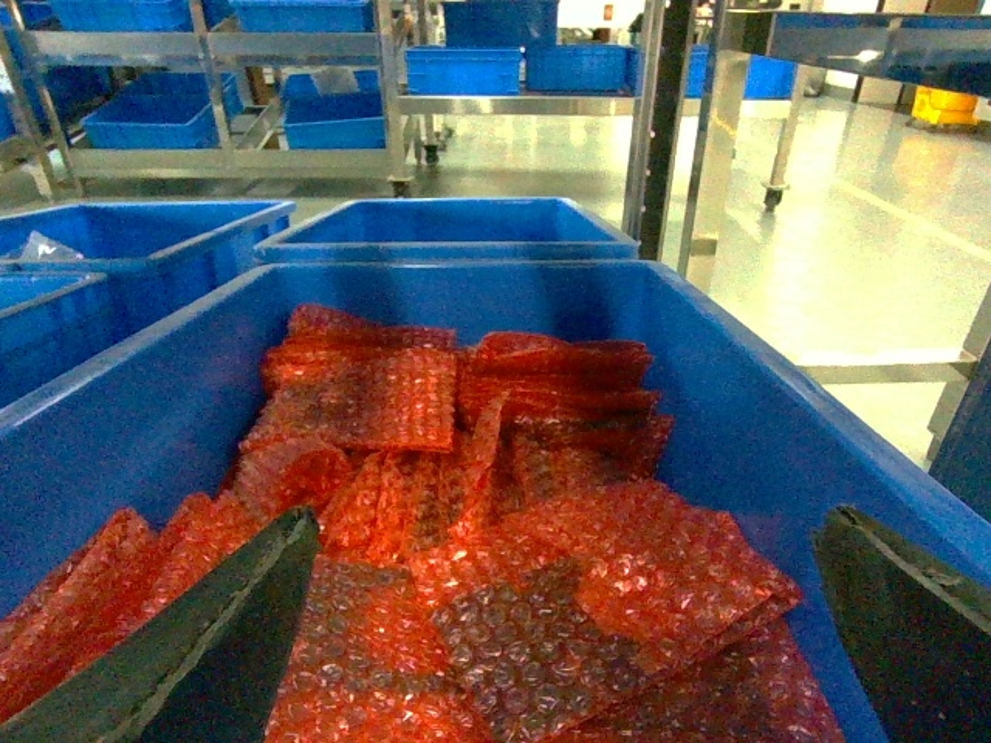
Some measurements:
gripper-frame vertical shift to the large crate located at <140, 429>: down 113 millimeters
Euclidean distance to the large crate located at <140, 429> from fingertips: 301 millimeters
